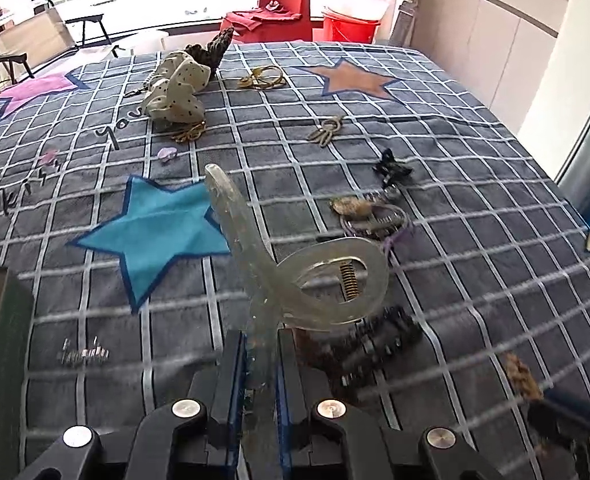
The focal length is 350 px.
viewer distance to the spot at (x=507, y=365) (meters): 0.198
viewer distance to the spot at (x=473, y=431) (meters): 0.169
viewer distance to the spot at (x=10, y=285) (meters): 0.164
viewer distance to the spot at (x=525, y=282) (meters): 0.246
